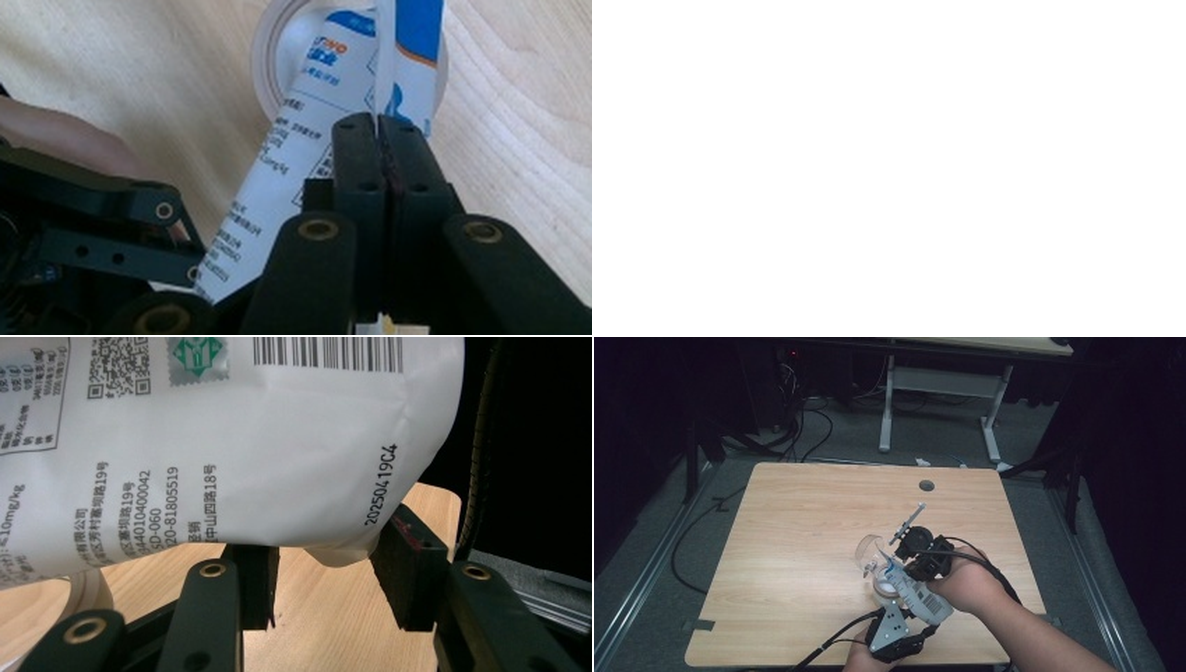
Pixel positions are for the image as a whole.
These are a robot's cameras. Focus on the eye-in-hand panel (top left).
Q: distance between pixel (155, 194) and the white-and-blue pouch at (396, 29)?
8.5 cm
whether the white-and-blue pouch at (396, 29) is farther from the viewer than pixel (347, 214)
yep
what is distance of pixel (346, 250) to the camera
6.8 cm
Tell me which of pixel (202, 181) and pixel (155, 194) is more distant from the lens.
pixel (202, 181)
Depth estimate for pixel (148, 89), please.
28.0 cm
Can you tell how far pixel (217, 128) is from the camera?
28.1 cm
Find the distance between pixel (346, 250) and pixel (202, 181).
22.3 cm
